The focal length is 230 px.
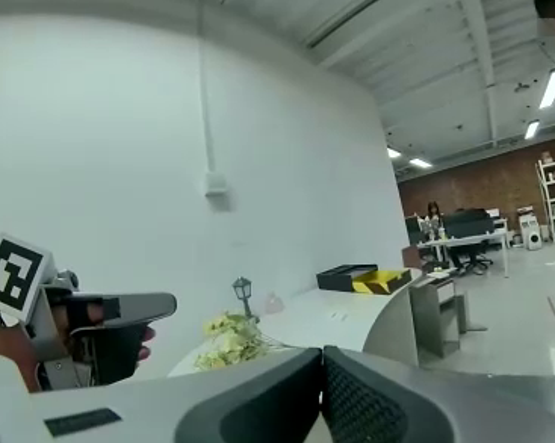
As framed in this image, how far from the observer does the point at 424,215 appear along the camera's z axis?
4881mm

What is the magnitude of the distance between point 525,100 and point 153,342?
5113 mm

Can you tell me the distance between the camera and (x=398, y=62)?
1.891 m

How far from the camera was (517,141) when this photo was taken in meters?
3.470

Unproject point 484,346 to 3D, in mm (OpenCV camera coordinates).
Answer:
(1801, 1138, 1332)

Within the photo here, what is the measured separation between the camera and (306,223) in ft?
4.209

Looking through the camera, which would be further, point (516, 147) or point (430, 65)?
point (516, 147)

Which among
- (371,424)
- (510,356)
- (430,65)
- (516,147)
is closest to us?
(371,424)

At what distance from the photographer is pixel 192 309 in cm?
83.3

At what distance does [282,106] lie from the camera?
1355mm

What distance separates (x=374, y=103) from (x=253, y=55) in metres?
1.656

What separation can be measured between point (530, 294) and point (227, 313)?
3503 millimetres

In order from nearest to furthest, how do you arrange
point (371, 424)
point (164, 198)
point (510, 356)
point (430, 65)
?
point (371, 424), point (164, 198), point (510, 356), point (430, 65)

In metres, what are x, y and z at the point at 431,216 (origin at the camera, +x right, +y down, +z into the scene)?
(3.147, -0.133, 4.014)

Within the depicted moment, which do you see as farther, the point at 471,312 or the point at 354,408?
the point at 471,312

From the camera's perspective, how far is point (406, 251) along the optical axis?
204.6 centimetres

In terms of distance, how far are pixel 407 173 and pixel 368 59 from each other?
12.371ft

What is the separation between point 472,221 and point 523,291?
1.489m

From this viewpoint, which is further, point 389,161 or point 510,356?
point 389,161

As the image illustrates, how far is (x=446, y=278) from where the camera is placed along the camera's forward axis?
1.597 m

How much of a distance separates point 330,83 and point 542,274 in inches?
158.73

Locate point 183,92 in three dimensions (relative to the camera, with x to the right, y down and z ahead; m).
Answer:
(-0.444, -0.579, 0.981)

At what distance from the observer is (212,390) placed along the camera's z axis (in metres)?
0.065
